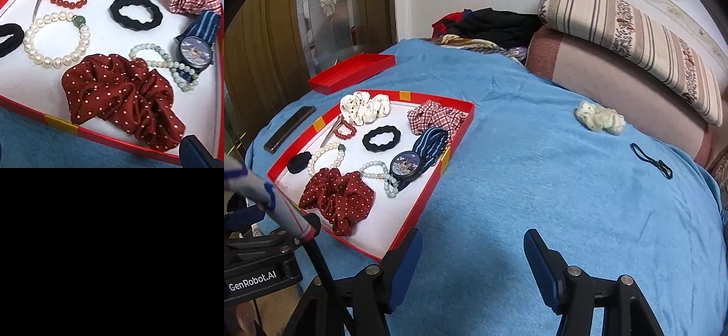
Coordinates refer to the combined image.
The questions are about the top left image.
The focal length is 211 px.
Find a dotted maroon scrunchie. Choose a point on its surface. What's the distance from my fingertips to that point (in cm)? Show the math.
Where the fingertips would meet: pixel (90, 129), depth ~ 13.1 cm
Dotted maroon scrunchie: pixel (120, 101), depth ~ 13.9 cm
Forward = object depth - fingertip depth = 13.9 - 13.1 = 0.8 cm
Right of the fingertips ~ 2.0 cm
Down from the fingertips ~ -1.7 cm
Total distance = sqrt(forward**2 + right**2 + down**2) = sqrt(0.8**2 + 2.0**2 + (-1.7)**2) = 2.7 cm
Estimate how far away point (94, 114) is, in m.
0.136
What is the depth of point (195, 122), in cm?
17.1
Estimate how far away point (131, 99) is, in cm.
13.9
